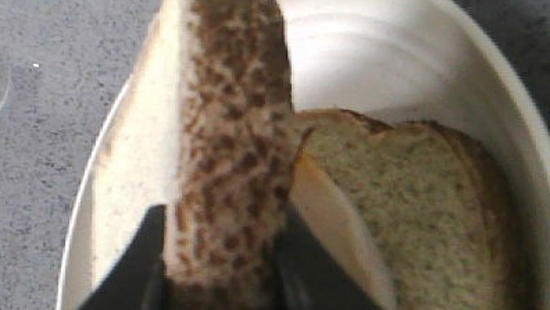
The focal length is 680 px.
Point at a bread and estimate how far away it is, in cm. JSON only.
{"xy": [428, 192], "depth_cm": 15.9}
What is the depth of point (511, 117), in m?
0.147
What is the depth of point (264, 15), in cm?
9.6
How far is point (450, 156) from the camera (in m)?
0.157
